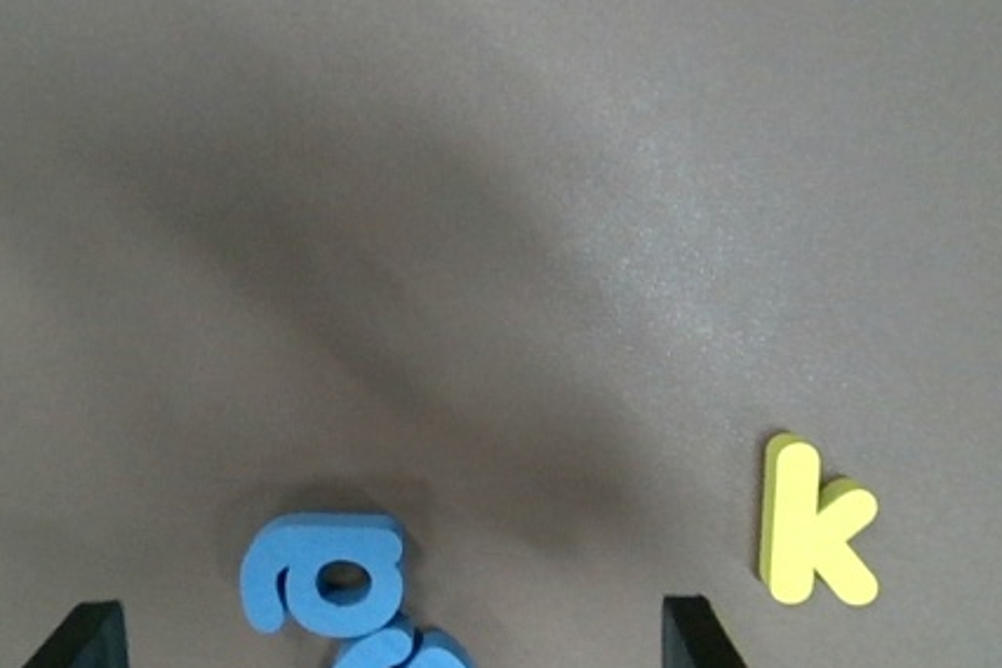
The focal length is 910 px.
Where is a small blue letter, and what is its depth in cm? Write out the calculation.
Position in the image: (288, 560)
Edges: (241, 575), (401, 575)
Size in the image = 401 - 241 = 160 px
Physical size ≈ 3.2 cm
Depth = focal length · physical size / size in the image = 910 · 3.2 / 160 = 18.2 cm
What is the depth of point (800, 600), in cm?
18.3
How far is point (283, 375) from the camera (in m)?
0.185
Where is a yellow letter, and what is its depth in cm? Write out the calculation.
Position in the image: (810, 528)
Edges: (764, 517), (872, 521)
Size in the image = √((872 - 764)² + (521 - 517)²) = 108 px
Physical size ≈ 2.2 cm
Depth = focal length · physical size / size in the image = 910 · 2.2 / 108 = 18.5 cm
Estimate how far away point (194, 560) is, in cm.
18.9
